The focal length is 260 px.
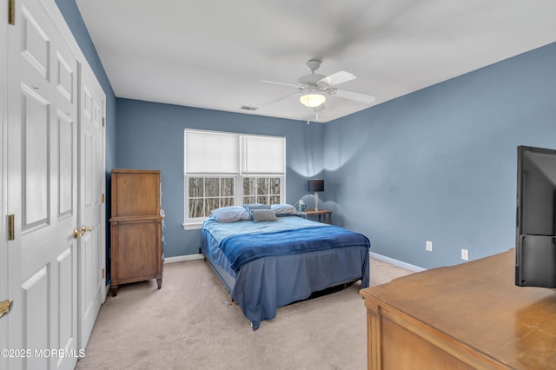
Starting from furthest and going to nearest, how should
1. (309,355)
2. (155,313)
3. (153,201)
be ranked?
(153,201) > (155,313) > (309,355)

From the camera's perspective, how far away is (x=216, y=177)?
467cm

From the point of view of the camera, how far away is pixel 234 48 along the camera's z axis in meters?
2.51

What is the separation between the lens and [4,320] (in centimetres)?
89

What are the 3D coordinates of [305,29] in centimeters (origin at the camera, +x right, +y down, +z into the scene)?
(23, -132, 220)

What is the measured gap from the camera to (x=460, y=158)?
319 centimetres

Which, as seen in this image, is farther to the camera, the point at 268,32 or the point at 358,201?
the point at 358,201

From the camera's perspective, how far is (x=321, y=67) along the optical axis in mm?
2939

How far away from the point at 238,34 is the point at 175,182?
2757 millimetres

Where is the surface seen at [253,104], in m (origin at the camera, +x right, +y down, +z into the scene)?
(-0.41, -1.32, 4.26)

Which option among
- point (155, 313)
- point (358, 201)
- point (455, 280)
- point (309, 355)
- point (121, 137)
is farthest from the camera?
point (358, 201)

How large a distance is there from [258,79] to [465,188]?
2872mm

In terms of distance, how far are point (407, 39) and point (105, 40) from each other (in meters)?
2.76

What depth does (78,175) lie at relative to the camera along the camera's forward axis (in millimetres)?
1810

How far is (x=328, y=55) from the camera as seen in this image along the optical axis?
2.65 meters

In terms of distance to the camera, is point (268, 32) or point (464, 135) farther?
point (464, 135)

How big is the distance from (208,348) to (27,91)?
1986 millimetres

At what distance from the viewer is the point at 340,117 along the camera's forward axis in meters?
5.12

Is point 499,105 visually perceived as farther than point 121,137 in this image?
No

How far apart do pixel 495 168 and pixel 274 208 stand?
10.0 ft

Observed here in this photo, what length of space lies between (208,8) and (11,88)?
148 centimetres

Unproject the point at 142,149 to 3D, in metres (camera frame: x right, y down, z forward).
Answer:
(-2.13, -0.55, 4.09)

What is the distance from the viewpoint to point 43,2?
120 cm
